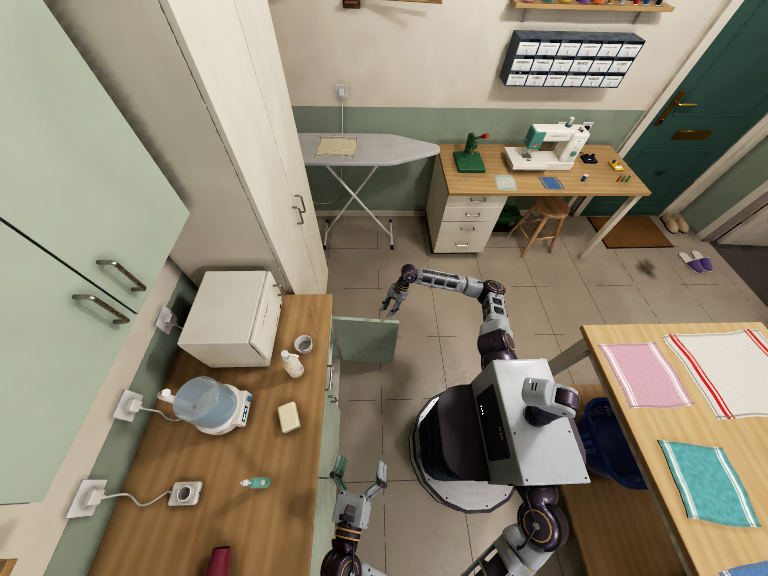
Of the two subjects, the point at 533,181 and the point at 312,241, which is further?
the point at 533,181

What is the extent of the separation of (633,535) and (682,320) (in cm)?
178.8

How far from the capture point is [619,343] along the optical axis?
121.9 centimetres

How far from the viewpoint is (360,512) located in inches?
27.95

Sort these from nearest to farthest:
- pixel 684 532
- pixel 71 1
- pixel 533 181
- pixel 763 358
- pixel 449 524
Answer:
1. pixel 71 1
2. pixel 684 532
3. pixel 763 358
4. pixel 449 524
5. pixel 533 181

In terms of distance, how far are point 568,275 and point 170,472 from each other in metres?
2.923

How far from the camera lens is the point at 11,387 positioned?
1.450 ft

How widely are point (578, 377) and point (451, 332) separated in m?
0.925

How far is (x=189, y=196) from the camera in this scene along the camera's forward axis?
2.893 feet

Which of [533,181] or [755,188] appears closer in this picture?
[533,181]

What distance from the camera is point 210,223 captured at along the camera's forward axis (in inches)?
38.37

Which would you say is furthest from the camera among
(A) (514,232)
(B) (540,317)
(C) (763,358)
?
(A) (514,232)

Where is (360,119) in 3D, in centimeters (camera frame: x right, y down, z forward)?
(-17.6, -126.2, 213.5)

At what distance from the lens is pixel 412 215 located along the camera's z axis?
291.4 cm

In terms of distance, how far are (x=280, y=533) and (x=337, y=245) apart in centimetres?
214.4

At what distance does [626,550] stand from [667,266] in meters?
2.417

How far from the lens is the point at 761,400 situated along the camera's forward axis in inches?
43.30

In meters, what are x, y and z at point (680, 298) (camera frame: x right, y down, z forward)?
(2.523, 0.089, 2.427)

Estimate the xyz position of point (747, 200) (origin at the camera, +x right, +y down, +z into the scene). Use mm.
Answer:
(3128, -753, 2454)

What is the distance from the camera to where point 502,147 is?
7.498ft

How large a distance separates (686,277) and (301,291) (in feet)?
10.898

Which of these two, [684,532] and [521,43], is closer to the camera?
[684,532]

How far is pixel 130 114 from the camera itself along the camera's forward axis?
684 mm
